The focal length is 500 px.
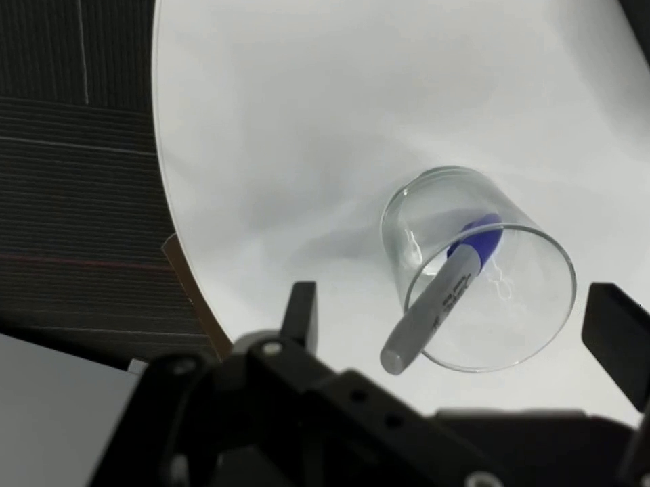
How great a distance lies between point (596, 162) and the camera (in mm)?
292

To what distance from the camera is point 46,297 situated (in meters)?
1.100

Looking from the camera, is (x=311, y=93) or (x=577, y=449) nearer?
(x=577, y=449)

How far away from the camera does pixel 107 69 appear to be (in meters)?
0.889

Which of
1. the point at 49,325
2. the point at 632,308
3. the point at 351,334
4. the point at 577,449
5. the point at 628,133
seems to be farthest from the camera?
the point at 49,325

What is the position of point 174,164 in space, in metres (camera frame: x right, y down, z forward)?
(-0.083, -0.044, 0.280)

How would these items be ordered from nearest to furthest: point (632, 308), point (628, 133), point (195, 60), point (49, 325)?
point (632, 308)
point (195, 60)
point (628, 133)
point (49, 325)

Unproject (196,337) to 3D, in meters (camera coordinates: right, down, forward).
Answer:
(-0.299, 0.220, 1.179)

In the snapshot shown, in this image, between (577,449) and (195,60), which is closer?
(577,449)

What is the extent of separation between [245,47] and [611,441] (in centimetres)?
23.0

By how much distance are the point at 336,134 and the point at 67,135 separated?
83.0 centimetres

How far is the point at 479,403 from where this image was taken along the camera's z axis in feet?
1.264

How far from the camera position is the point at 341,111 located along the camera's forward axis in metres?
0.269

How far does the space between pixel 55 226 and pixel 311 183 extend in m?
0.906

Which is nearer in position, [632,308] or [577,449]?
[577,449]

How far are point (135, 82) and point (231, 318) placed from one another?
0.711 metres

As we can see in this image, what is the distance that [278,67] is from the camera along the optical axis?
10.08 inches

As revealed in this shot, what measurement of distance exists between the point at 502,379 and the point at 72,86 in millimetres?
869

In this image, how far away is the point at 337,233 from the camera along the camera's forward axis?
0.306m

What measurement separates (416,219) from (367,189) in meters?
0.034

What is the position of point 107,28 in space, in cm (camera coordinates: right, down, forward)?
(-36.1, -36.1, 85.6)

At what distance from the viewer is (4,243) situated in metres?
1.036

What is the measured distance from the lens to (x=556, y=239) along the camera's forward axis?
1.040 ft
